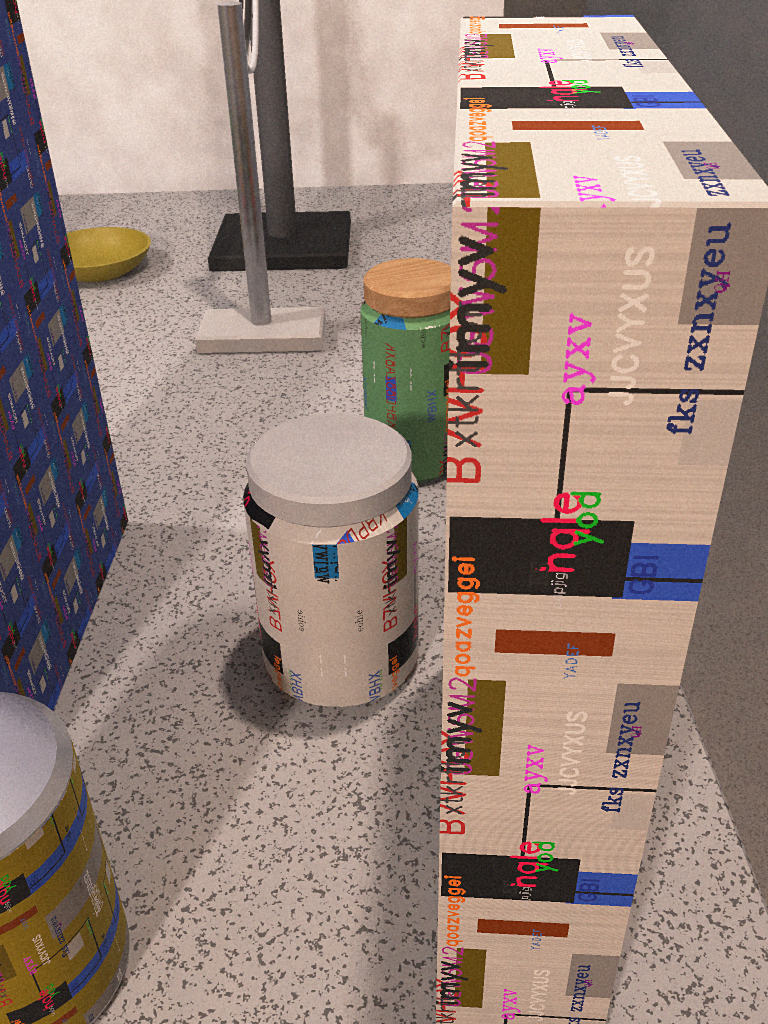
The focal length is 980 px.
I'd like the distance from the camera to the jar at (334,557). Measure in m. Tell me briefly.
Somewhere near 0.401 m.
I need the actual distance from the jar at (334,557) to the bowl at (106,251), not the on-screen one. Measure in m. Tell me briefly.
Somewhere around 0.640 m.
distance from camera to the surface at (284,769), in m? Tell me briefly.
Estimated at 0.431 m.
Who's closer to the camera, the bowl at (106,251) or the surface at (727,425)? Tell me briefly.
It's the surface at (727,425).
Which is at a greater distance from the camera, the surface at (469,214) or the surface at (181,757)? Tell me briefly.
The surface at (181,757) is the more distant one.
